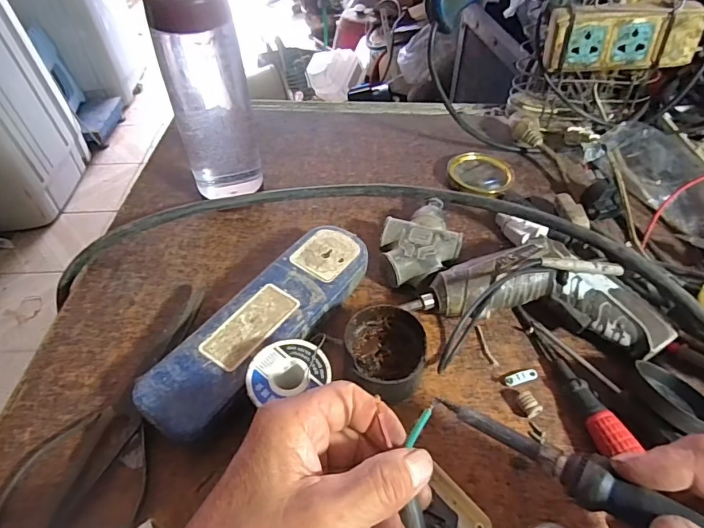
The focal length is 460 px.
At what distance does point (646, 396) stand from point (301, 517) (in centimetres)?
24.0

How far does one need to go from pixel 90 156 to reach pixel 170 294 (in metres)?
1.72

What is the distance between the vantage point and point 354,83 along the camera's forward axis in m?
1.94

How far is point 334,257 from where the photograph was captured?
374 millimetres

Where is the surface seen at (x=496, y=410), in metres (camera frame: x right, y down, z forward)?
(0.102, 0.103, 0.325)

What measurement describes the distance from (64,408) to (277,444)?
0.657 ft

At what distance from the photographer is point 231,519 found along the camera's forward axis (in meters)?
0.20

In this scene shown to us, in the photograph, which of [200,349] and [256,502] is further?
[200,349]

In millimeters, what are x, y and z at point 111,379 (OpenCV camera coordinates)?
(-176, 85, 337)

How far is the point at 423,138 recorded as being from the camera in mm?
541

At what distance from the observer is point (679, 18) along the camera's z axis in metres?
0.43

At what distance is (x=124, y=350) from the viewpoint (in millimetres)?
355

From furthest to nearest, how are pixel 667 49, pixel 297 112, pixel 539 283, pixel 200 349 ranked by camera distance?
1. pixel 297 112
2. pixel 667 49
3. pixel 539 283
4. pixel 200 349

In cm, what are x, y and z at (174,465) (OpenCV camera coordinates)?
(-11.4, 13.0, 29.7)

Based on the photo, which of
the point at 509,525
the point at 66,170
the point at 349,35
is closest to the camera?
the point at 509,525

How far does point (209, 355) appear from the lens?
1.029ft

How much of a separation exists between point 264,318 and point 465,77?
0.90m

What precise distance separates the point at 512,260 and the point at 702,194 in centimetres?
23.6

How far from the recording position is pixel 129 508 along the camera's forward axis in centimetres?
27.6

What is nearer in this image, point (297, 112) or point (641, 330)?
point (641, 330)

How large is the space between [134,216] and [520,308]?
0.37 m

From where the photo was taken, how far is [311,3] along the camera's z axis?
2.51 m

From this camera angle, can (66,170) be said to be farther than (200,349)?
Yes
